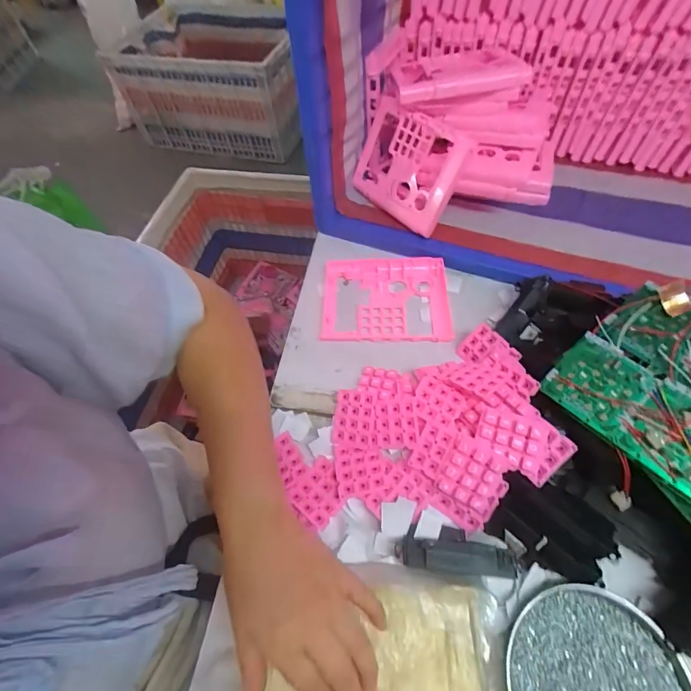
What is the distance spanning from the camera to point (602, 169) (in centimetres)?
61.5

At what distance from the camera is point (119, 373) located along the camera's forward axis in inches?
11.50

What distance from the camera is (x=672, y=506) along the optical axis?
1.024ft

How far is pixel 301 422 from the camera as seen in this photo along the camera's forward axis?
431mm

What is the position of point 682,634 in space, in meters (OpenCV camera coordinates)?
(0.268, 0.229, 0.299)

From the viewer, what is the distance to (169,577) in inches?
11.67

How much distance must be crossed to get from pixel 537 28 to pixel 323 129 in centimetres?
34.0

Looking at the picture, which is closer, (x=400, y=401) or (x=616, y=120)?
(x=400, y=401)

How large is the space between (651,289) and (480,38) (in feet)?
1.501

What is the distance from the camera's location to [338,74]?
0.447 meters

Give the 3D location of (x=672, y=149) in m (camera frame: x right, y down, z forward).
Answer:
(0.484, -0.290, 0.558)

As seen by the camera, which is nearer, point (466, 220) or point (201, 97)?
point (466, 220)

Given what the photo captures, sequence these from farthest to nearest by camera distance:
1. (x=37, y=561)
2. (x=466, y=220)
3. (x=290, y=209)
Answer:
(x=290, y=209)
(x=466, y=220)
(x=37, y=561)

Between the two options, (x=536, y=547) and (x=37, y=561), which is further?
(x=536, y=547)

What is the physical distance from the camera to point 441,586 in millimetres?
319

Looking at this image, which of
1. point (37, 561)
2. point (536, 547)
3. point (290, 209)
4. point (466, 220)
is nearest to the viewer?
point (37, 561)

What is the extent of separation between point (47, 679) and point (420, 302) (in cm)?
47.5

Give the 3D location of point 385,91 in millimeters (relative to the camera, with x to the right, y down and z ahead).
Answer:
(62, -392, 581)

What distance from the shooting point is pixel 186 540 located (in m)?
0.413

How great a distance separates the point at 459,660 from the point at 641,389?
27.5 centimetres

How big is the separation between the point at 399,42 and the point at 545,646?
0.772m

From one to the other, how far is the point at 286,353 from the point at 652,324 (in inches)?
15.23

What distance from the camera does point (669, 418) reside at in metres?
0.319
